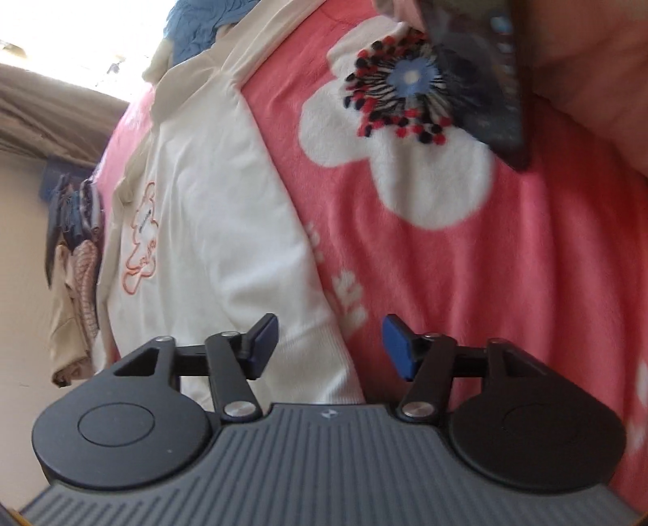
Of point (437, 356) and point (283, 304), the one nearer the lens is point (437, 356).
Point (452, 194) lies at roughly 0.180 metres from the camera.
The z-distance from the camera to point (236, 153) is 0.300 metres.
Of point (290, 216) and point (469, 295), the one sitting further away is point (290, 216).
